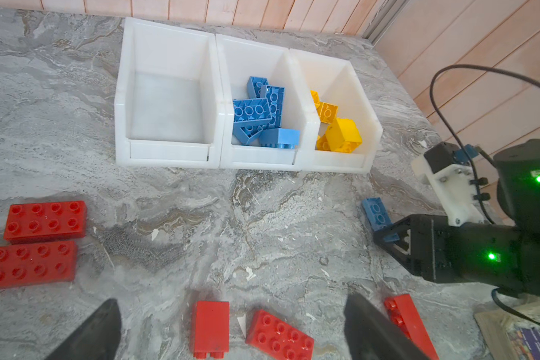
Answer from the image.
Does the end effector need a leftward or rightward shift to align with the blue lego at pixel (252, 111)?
The blue lego at pixel (252, 111)? right.
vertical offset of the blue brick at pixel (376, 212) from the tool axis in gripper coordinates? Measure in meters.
Go 0.146 meters down.
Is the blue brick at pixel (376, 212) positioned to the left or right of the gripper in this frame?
Pretty sure it's right.
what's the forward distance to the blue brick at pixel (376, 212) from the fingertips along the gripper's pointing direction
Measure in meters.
Looks like 0.250 meters.
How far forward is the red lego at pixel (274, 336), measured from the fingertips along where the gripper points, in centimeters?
Approximately 9.8 centimeters.
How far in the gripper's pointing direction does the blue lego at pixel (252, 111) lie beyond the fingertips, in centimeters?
That'd be 29.1 centimeters.
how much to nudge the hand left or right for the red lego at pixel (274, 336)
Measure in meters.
That's 0.044 meters to the right.
